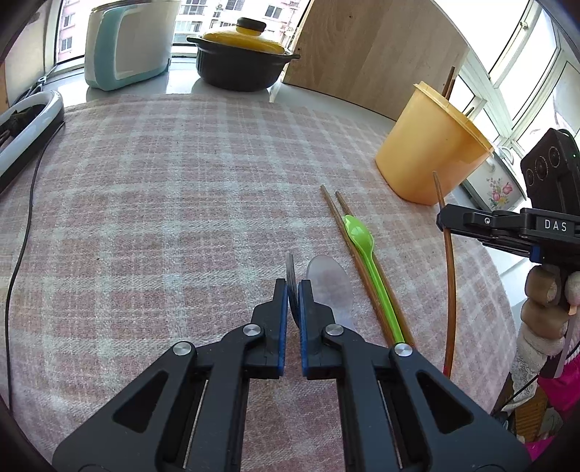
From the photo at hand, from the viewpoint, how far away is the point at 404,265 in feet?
0.658

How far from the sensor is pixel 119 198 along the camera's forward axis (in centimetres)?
13.2

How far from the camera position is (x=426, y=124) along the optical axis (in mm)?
205

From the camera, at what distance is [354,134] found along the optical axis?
0.341 meters

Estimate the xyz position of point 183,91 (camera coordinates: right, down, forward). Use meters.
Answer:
(-0.157, -0.200, 0.252)

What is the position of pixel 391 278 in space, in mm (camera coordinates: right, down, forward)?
(91, 45, 185)

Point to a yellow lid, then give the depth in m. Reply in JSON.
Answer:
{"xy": [241, 40], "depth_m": 0.233}

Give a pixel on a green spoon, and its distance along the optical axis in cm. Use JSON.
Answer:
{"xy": [366, 254], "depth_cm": 17.8}

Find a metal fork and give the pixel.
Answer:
[290,275]

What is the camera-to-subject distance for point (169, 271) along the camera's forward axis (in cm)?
12.2

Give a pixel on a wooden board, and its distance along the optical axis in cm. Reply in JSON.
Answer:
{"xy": [377, 47], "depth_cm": 36.6}

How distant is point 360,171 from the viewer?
27.0 centimetres

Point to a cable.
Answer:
[23,247]

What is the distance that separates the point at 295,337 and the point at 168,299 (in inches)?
3.17

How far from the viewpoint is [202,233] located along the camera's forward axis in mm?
145

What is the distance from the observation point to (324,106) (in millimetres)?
386

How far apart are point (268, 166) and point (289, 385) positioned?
0.602ft

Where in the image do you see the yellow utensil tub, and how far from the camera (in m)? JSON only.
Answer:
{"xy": [431, 145], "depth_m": 0.208}

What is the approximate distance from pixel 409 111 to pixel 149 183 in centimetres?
29.7

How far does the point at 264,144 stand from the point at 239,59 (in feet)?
0.513

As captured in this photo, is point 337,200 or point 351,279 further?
point 337,200

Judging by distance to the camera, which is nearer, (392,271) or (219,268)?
(219,268)

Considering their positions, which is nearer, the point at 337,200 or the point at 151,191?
the point at 151,191
